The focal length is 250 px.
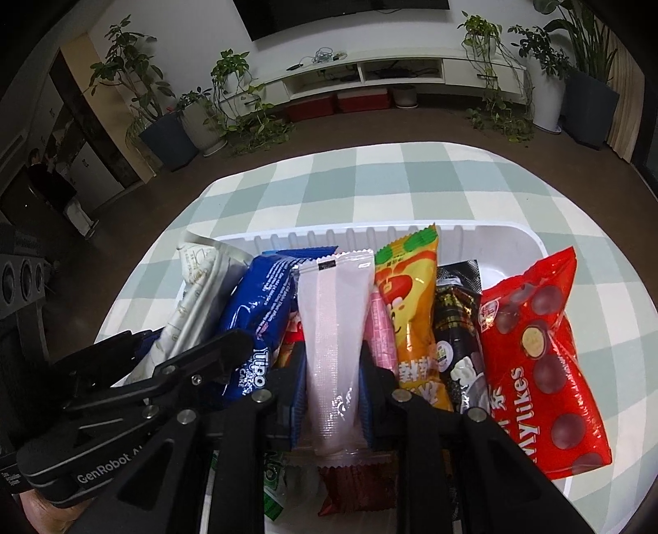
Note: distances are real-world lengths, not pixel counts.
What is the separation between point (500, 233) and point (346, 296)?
4.71 inches

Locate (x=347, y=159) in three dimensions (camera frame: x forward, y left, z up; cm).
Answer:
(28.4, -2.2, 15.3)

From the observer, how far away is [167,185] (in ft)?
5.72

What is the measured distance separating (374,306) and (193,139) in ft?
7.37

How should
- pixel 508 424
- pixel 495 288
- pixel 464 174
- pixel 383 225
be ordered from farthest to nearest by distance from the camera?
pixel 464 174 > pixel 383 225 > pixel 495 288 > pixel 508 424

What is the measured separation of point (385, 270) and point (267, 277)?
0.07m

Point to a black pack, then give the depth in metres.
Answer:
[457, 325], 0.115 metres

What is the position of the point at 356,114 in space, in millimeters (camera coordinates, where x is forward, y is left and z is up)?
(1480, -191, 1197)

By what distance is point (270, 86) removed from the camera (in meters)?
1.32

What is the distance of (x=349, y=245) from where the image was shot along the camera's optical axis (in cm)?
17.6

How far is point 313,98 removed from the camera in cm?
145.3

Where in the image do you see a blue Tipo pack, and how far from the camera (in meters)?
(259,304), 0.135 meters

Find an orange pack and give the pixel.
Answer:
[407,304]

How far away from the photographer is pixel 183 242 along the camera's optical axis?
0.16 metres

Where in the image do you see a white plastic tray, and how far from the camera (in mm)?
(531, 242), 130 mm

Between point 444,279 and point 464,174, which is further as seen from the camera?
point 464,174

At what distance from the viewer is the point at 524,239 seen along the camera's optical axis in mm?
134

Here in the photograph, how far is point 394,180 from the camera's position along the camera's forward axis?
9.41 inches

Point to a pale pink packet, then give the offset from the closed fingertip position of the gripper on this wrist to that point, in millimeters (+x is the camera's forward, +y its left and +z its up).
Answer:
[333, 304], offset (-13, -1, 27)

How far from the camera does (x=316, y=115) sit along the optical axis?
1.56 m

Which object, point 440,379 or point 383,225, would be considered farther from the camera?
point 383,225

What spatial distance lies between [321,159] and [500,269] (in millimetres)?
250
